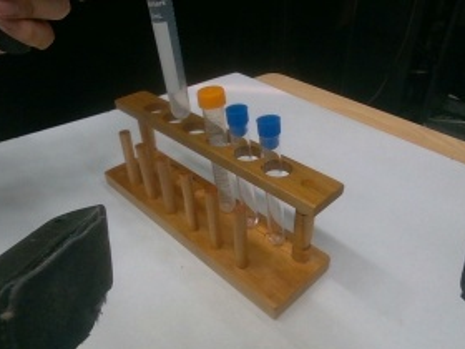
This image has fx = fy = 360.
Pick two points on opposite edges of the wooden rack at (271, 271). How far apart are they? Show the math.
Real size ≈ 21.0 cm
Opposite edges: (124, 159), (328, 261)
Apparent size = √((328 − 124)² + (261 − 159)²) = 228 px
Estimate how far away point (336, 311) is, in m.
0.264
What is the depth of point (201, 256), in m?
0.298
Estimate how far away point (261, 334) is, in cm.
25.0
